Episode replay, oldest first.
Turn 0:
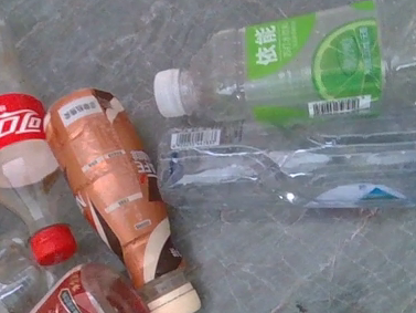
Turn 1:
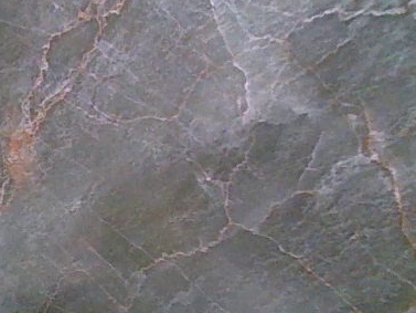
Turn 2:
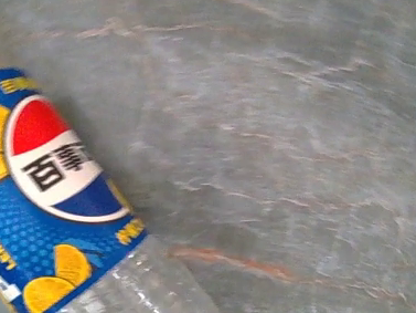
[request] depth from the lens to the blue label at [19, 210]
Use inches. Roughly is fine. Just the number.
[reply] 5
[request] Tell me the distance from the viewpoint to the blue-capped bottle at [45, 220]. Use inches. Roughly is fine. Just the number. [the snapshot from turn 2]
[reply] 5
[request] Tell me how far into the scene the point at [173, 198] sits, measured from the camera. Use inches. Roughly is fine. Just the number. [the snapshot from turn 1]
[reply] 4
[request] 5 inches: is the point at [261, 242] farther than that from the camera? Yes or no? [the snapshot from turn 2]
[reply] yes
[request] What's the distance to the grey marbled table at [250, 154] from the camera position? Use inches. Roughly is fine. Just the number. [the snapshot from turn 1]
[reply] 4
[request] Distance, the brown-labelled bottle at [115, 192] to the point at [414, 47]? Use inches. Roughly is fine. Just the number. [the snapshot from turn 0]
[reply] 7
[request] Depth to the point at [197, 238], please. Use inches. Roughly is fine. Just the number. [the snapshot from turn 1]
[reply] 4
